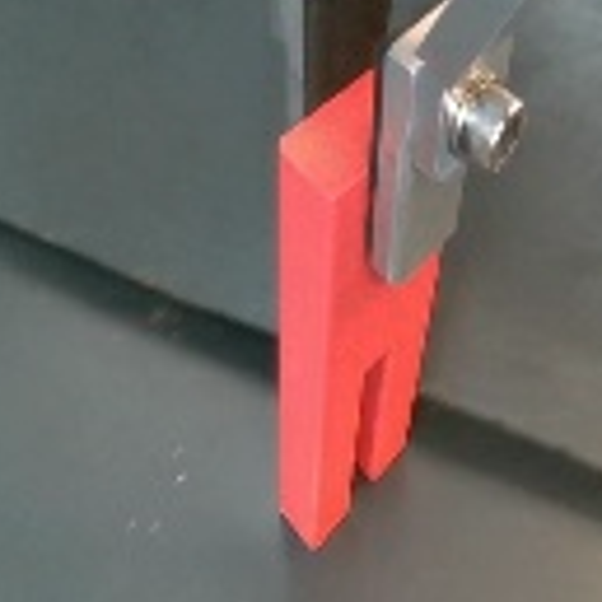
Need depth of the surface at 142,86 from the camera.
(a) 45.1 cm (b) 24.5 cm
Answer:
(b) 24.5 cm
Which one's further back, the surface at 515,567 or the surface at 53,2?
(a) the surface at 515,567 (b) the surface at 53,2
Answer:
(b) the surface at 53,2
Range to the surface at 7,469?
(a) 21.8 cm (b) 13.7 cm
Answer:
(a) 21.8 cm
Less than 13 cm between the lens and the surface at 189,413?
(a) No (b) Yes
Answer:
(a) No
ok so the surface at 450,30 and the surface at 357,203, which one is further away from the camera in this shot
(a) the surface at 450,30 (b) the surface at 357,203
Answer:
(b) the surface at 357,203
